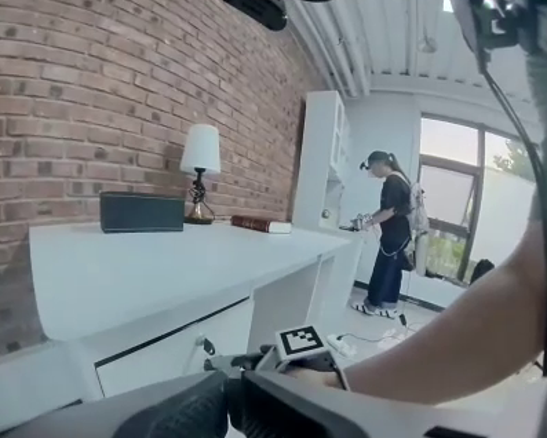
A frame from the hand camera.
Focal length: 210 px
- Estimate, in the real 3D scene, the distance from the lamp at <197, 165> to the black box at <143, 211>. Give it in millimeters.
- Close to 333 mm.
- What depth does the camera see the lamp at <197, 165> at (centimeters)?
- Depth: 71.5 cm.
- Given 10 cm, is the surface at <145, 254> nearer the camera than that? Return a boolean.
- False
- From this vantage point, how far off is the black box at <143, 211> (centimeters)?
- That's 43.0 cm.
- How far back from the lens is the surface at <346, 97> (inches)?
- It's roughly 106.2 in from the lens.
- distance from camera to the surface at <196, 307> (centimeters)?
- 25.8 cm.
